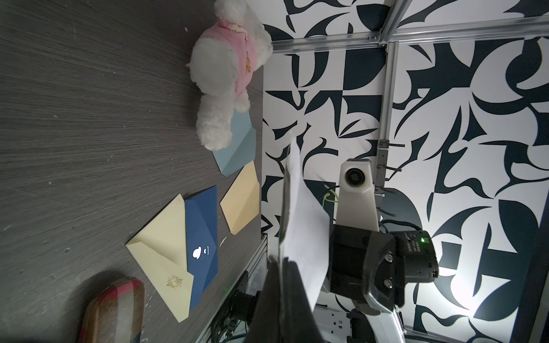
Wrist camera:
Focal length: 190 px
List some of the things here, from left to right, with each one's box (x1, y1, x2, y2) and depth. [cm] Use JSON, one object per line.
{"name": "plaid fabric case", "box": [79, 278, 145, 343], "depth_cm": 22.9}
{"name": "cream envelope", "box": [126, 194, 194, 322], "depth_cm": 31.9}
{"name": "navy blue envelope", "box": [185, 186, 218, 308], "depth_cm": 40.0}
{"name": "white plush toy", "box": [188, 0, 272, 150], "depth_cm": 25.1}
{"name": "light blue envelope", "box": [213, 111, 256, 176], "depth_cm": 56.9}
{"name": "cream envelope", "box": [220, 161, 260, 235], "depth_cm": 60.0}

